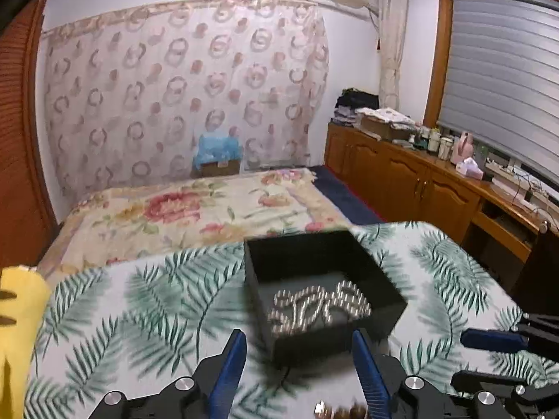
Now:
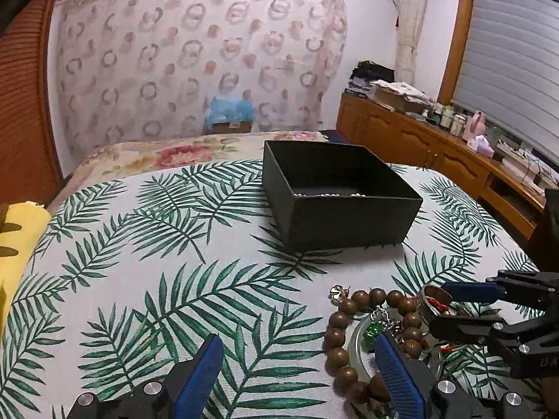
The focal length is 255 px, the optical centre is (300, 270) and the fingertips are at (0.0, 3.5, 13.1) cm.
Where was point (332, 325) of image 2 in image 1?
out of view
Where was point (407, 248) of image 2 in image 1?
[392, 344]
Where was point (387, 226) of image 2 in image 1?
[371, 332]
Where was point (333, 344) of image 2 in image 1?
out of view
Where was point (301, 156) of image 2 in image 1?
[283, 249]
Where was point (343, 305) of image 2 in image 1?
out of view
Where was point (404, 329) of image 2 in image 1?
out of view
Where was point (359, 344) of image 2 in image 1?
out of view
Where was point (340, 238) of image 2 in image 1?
[325, 345]
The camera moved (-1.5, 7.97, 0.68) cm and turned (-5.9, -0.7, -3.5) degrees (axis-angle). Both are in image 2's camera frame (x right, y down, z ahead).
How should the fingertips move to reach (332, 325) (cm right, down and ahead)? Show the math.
In image 1: out of view, so can't triangulate
Estimated depth ~ 16.8 cm
Right of the camera = (x - centre x) * depth / focal length = (332 - 300) * 16.8 / 255 = 2.1 cm
Down from the camera = (y - centre y) * depth / focal length = (325 - 270) * 16.8 / 255 = 3.6 cm
From the fingertips = (right, down, depth) - fingertips = (2.1, 3.6, 16.8) - (0.0, 3.5, 13.1) = (2.1, 0.1, 3.7) cm
Between the fingers? no
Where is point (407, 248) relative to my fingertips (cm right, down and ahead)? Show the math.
In image 1: (392, 344)
Lens distortion: too large to triangulate
Estimated depth ~ 25.0 cm
Right of the camera ~ 11.2 cm
Down from the camera ~ -2.3 cm
From the fingertips = (right, down, depth) - fingertips = (11.2, -2.3, 25.0) - (0.0, 3.5, 13.1) = (11.2, -5.8, 11.9) cm
Between the fingers? no
